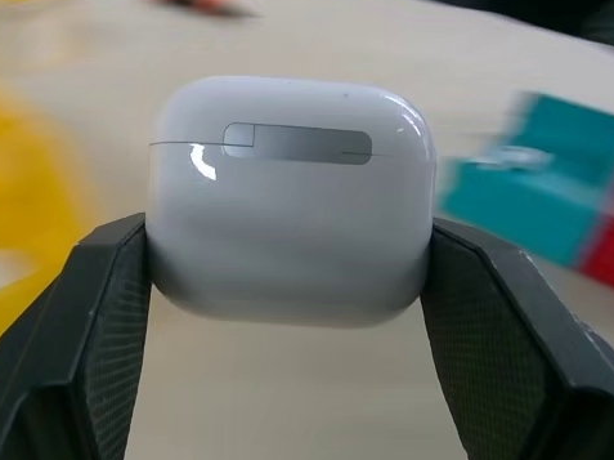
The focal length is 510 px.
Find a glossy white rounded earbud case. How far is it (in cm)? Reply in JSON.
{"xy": [291, 209], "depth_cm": 8.6}
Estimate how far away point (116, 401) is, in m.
0.071
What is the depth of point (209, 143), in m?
0.087
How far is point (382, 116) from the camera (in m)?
0.086
